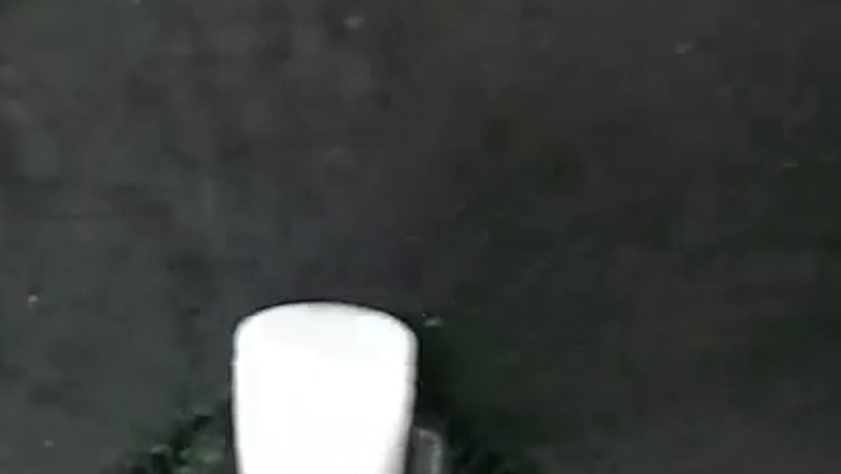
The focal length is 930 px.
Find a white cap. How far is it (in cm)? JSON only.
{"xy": [323, 399], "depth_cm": 10.9}
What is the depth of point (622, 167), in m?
0.100
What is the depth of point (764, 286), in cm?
10.5
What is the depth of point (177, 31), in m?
0.096
